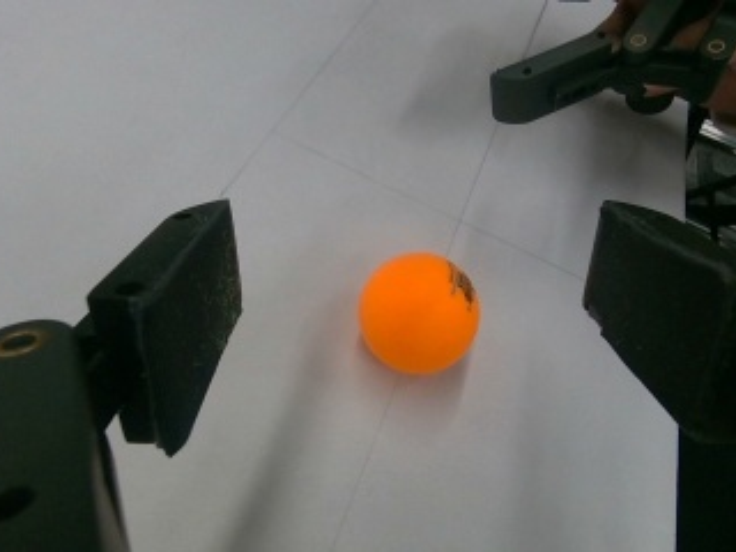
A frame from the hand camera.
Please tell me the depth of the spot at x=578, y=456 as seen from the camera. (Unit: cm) The camera is 17.6 cm from the spot at x=578, y=456.
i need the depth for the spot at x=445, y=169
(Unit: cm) Somewhere near 23.6 cm.
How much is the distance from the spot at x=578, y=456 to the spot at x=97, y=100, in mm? Somewhere around 237 mm.
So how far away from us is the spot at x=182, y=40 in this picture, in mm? Roughly 242 mm.
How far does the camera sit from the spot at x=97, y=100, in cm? Looks like 21.1 cm.
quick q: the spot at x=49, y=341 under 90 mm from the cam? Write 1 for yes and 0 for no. 1
